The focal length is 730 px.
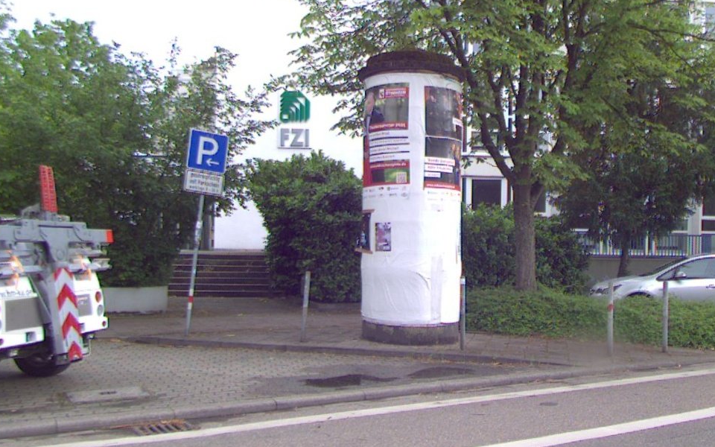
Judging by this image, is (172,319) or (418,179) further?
(172,319)

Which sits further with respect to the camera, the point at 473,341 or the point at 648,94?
the point at 648,94

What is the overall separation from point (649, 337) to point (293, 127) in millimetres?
17264

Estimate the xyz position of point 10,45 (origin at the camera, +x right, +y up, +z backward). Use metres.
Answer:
(-5.61, 2.78, -12.37)

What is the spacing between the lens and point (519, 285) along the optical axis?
13.1m

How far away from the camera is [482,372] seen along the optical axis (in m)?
8.75

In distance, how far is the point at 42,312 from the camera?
742 centimetres

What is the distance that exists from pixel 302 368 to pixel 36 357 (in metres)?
2.97

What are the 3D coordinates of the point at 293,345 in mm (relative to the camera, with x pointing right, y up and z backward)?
(-907, -1676, -10512)

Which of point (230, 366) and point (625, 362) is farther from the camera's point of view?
point (625, 362)

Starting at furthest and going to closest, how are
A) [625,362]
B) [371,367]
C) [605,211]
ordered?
[605,211] → [625,362] → [371,367]

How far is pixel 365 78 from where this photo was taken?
36.6 ft

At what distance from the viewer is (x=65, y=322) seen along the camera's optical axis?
7.59m

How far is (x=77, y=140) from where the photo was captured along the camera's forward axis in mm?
11961

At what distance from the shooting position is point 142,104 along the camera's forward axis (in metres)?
13.3

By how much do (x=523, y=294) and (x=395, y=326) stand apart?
122 inches

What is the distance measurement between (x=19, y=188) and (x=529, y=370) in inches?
364

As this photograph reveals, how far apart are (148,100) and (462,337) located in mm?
6867

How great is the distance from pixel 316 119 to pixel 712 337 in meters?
17.6

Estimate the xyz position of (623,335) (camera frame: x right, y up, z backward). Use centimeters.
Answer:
(434, -175, -1165)

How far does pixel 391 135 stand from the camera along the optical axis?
426 inches

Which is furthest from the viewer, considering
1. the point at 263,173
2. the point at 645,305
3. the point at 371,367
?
the point at 263,173

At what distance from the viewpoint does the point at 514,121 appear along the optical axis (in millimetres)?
13412
